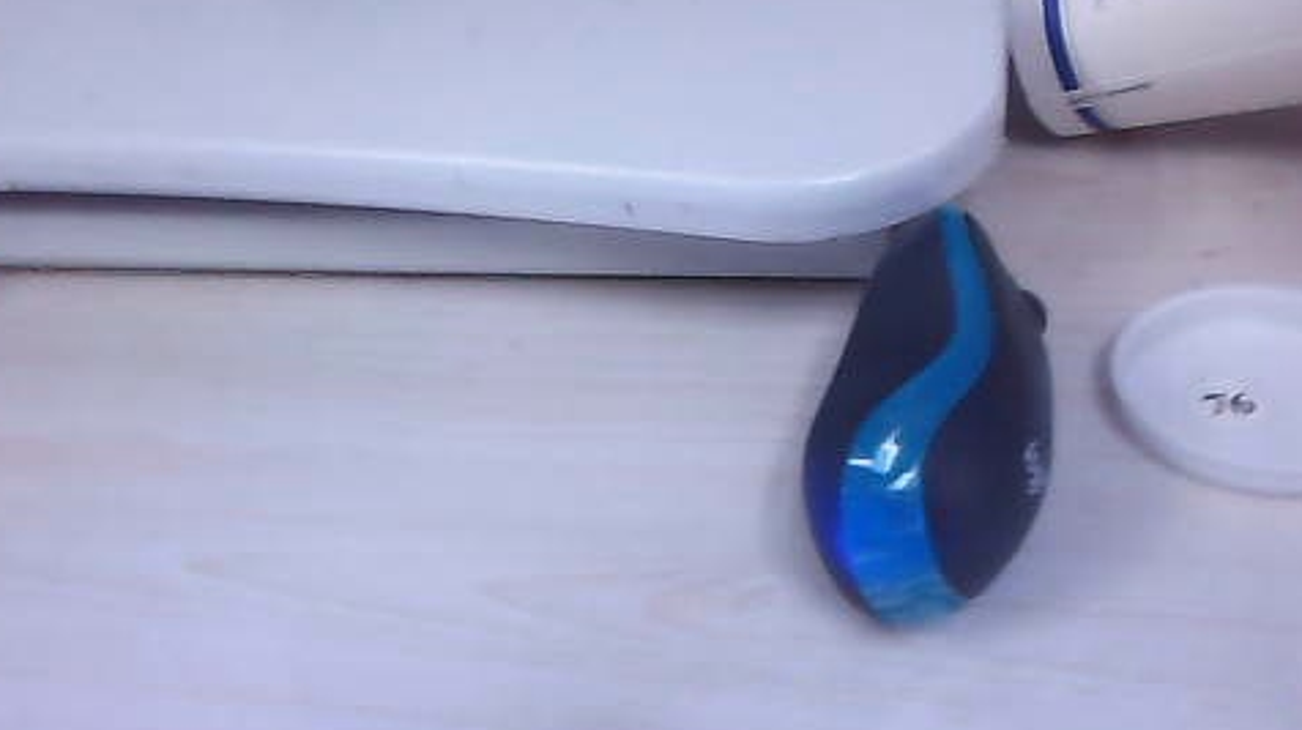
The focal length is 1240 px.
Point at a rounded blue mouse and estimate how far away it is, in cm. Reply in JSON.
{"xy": [931, 425], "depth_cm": 23.2}
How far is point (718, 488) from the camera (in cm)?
30.2
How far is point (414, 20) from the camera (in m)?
0.377
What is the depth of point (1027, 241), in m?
0.356
